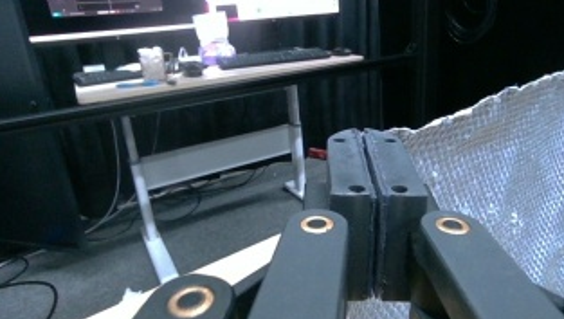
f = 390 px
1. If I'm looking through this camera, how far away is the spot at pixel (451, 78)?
Approx. 151.4 centimetres
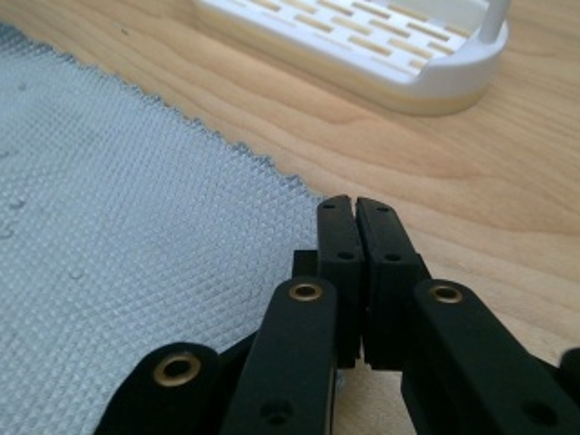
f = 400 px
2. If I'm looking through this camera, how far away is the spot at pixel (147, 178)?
Approx. 15.0 centimetres
